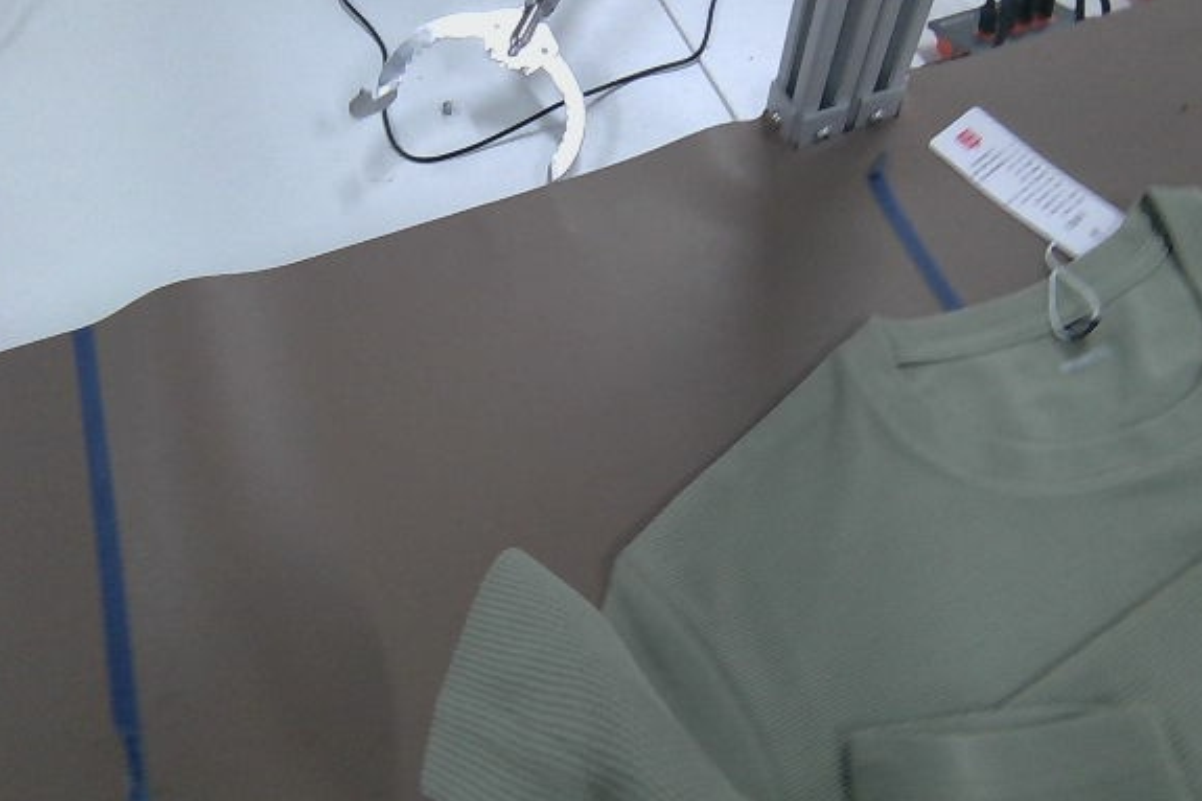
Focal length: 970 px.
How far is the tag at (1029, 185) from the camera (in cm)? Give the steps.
Physical size ≈ 10.3 cm
Opposite edges: (949, 127), (1102, 239)
Apparent size = √((1102 − 949)² + (239 − 127)²) = 190 px
Distance from the camera = focal length × physical size ÷ apparent size = 970 × 10.3 ÷ 190 = 52.6 cm
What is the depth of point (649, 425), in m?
0.451
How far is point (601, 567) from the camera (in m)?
0.415
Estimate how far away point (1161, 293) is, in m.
0.499
